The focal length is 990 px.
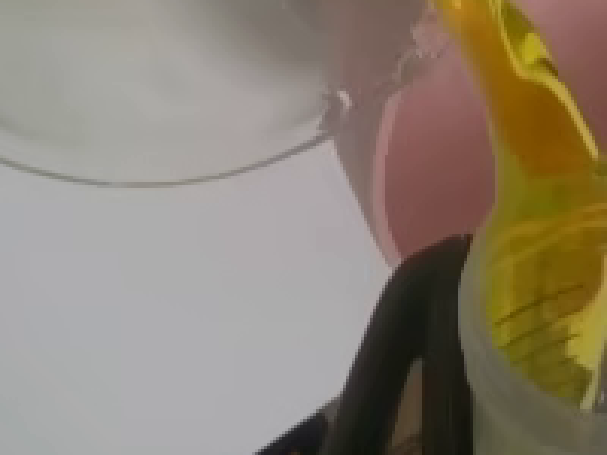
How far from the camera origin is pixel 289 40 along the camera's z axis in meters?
0.264

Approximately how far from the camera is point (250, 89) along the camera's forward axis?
0.269m

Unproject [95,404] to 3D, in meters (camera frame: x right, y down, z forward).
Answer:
(-0.064, 0.057, 0.325)

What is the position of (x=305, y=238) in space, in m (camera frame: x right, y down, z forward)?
(0.002, 0.004, 0.319)

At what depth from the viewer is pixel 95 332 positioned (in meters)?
0.303

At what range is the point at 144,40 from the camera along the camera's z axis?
0.801ft

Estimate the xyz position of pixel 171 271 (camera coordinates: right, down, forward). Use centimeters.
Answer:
(-3.7, 1.4, 30.1)

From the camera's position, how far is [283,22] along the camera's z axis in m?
0.259

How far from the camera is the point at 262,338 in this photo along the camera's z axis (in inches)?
13.56

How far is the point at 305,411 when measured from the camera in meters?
0.387

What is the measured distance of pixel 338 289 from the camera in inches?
13.66

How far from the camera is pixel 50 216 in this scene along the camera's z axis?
267 millimetres
